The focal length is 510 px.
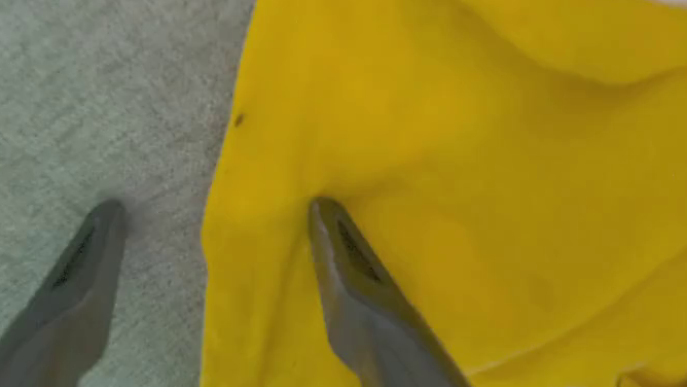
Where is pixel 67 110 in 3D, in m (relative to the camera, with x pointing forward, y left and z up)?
(0.078, 0.046, 0.013)

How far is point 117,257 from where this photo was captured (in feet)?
0.28

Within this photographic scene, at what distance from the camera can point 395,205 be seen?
0.10 metres

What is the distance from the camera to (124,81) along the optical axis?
79mm

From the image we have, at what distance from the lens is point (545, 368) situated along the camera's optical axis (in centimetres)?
12.7

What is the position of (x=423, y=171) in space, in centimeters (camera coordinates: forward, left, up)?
(10.1, -1.4, 0.4)

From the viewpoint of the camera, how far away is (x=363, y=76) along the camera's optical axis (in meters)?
0.09

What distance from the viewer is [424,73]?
0.09m

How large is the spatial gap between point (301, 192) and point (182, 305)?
0.111ft

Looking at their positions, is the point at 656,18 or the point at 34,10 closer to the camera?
the point at 34,10

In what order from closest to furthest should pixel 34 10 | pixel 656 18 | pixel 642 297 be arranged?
1. pixel 34 10
2. pixel 656 18
3. pixel 642 297

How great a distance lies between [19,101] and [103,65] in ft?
0.05

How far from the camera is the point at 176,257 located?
9.6 cm

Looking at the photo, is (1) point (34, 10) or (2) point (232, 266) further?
(2) point (232, 266)

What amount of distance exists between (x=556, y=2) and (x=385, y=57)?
0.03m

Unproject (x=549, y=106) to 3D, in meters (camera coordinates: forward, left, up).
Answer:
(0.101, -0.037, 0.016)

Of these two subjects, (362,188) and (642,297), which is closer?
(362,188)

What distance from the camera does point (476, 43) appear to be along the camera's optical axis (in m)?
0.09

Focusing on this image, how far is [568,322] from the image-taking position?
11.6 cm

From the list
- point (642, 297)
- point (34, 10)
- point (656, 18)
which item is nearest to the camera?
point (34, 10)

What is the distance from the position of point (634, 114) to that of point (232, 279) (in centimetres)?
8.0

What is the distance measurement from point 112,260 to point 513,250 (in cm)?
7.6

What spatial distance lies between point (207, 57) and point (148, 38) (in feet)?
0.03
